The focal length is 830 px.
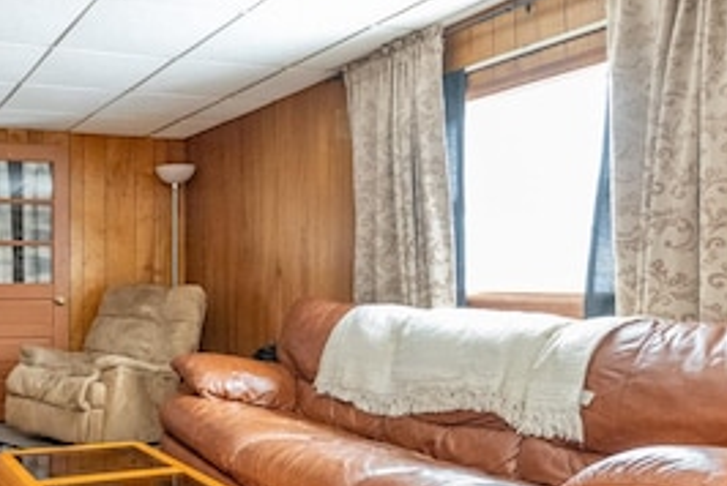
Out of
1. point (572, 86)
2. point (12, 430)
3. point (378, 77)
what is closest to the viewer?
point (572, 86)

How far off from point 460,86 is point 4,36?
2134mm

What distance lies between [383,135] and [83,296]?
9.82 feet

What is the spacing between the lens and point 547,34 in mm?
3702

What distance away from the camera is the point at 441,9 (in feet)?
12.8

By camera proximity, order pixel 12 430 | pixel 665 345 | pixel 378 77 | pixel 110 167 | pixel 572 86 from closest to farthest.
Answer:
pixel 665 345
pixel 572 86
pixel 378 77
pixel 12 430
pixel 110 167

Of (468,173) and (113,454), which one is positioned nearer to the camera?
(113,454)

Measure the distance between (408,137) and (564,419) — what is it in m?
1.88

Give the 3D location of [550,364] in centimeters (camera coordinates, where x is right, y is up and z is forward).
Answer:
(58, -40, 284)

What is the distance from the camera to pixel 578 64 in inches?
142

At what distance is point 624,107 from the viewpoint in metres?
3.20

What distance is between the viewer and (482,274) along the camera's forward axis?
4.04m

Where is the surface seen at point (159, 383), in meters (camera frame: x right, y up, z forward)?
(-1.26, -0.87, 4.97)

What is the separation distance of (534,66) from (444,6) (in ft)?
1.51

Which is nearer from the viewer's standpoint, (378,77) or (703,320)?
(703,320)

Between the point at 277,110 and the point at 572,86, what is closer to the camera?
the point at 572,86

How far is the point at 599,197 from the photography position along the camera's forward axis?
130 inches

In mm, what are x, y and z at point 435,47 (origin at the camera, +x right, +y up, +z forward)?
(285, 864, 4110)

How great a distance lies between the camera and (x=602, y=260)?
3.31 m

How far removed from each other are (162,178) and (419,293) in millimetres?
3022

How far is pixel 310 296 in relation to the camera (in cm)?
503

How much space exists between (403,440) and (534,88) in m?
1.61

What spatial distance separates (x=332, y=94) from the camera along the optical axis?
4.96 metres
